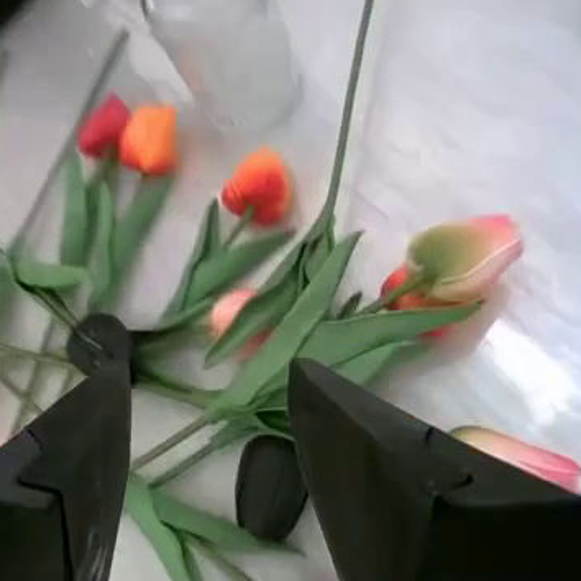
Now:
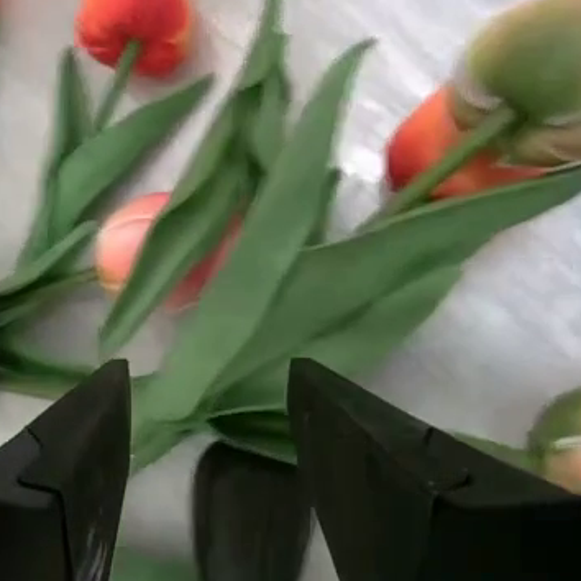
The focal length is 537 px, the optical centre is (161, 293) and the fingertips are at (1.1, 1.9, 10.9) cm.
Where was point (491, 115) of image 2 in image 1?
[418, 273]
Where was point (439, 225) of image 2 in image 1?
[391, 322]
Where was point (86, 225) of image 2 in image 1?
[207, 300]
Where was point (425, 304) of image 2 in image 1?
[378, 362]
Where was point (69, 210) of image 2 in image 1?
[198, 291]
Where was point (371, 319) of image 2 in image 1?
[349, 366]
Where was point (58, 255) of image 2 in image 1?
[188, 314]
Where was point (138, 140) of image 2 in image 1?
[245, 258]
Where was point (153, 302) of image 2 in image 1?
[233, 349]
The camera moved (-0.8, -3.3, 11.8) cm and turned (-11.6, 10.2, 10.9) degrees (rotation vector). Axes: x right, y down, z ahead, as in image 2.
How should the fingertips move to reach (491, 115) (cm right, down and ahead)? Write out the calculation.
Same point in image 1: (418, 273)
Lens distortion: small
Without the rotation = (418, 273) rotated by (11.6, -10.2, -10.9) degrees = (298, 128)
Shift in x = 298 − 491 = -193 px
Pixels from centre = 298 − 161 = 137 px
Depth = (focal length × move right − pixels from centre × move ahead) ÷ shift = (537 × (-0.8) − 137 × 11.8) ÷ (-193) = (-429.6 − 1616.6) ÷ (-193) = -2046.2 ÷ (-193) = 10.6 cm
Right of the camera = (x − centre x) × depth ÷ focal length = (491 − 161) × 10.6 ÷ 537 = 6.5 cm
Down from the camera = (y − centre y) × depth ÷ focal length = (115 − 293) × 10.6 ÷ 537 = -3.5 cm
From the fingertips = (right, down, depth) − fingertips = (6.5, -3.5, 10.6) − (1.1, 1.9, 10.9) = (5.4, -5.4, -0.3) cm
Between the fingers? no
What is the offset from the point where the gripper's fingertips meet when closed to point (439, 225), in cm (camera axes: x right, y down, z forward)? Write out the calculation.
Same point in image 1: (391, 322)
Lens distortion: small
Without the rotation = (391, 322) rotated by (11.6, -10.2, -10.9) degrees = (279, 181)
Shift in x = 279 − 439 = -160 px
Pixels from centre = 279 − 161 = 118 px
Depth = (focal length × move right − pixels from centre × move ahead) ÷ shift = (537 × (-0.8) − 118 × 11.8) ÷ (-160) = (-429.6 − 1392.4) ÷ (-160) = -1822 ÷ (-160) = 11.4 cm
Right of the camera = (x − centre x) × depth ÷ focal length = (439 − 161) × 11.4 ÷ 537 = 5.9 cm
Down from the camera = (y − centre y) × depth ÷ focal length = (225 − 293) × 11.4 ÷ 537 = -1.4 cm
From the fingertips = (right, down, depth) − fingertips = (5.9, -1.4, 11.4) − (1.1, 1.9, 10.9) = (4.8, -3.3, 0.5) cm
Between the fingers? no
